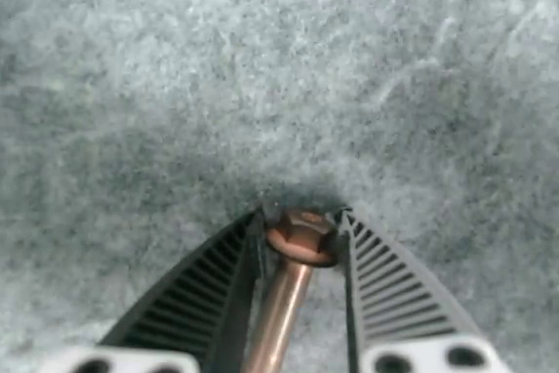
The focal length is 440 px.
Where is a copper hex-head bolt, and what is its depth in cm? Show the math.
Position in the image: (301, 236)
Edge pixels: (279, 370), (307, 211)
Size in pixels = √((307 - 279)² + (370 - 211)²) = 161 px
True size ≈ 4.3 cm
Depth = focal length · true size / size in pixels = 440 · 4.3 / 161 = 11.8 cm
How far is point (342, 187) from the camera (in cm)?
12.3
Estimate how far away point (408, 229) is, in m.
0.124
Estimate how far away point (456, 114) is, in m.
0.121
